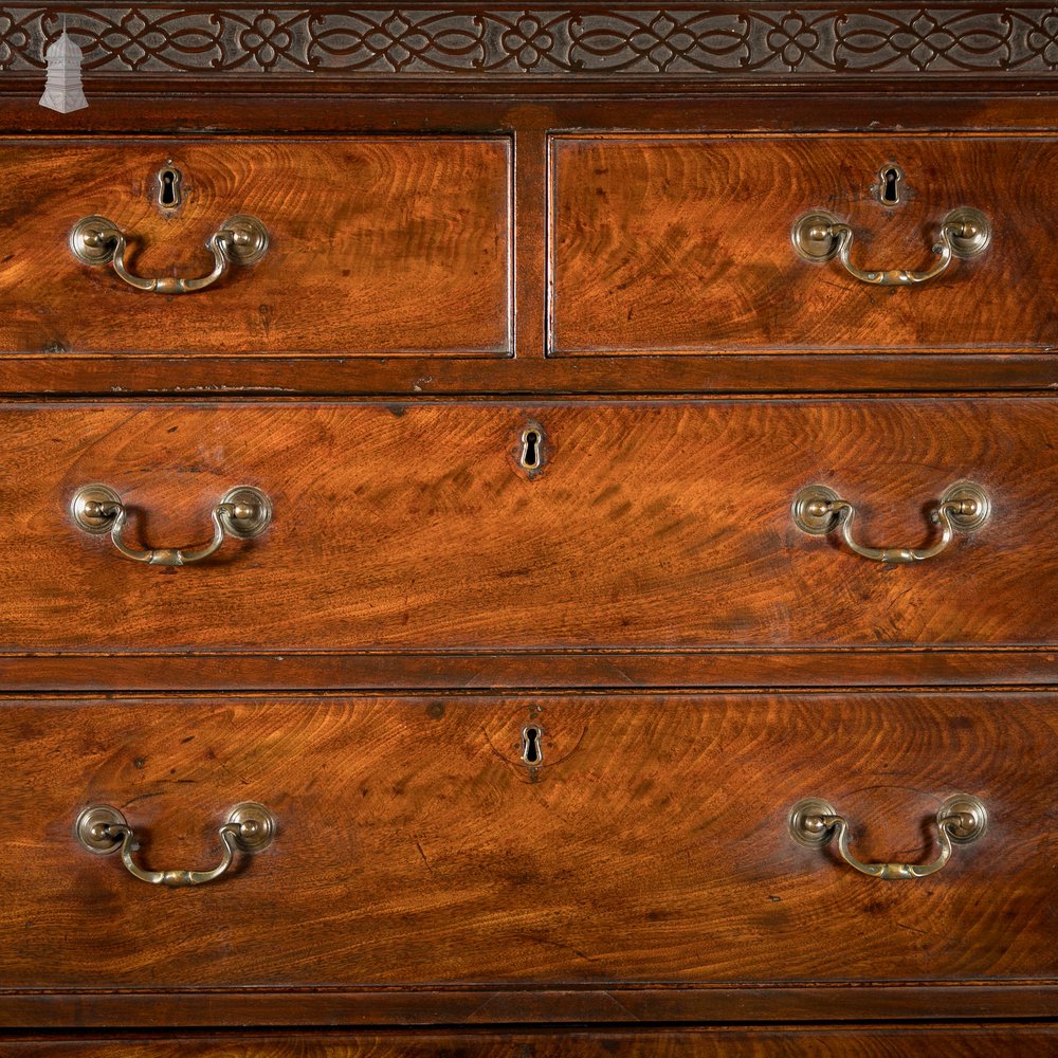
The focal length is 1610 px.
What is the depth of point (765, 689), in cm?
113.4
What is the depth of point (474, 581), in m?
1.12
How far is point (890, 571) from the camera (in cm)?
112.4
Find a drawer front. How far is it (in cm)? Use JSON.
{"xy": [750, 273], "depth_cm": 111.8}
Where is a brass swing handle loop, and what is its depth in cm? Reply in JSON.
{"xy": [224, 518], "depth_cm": 109.6}
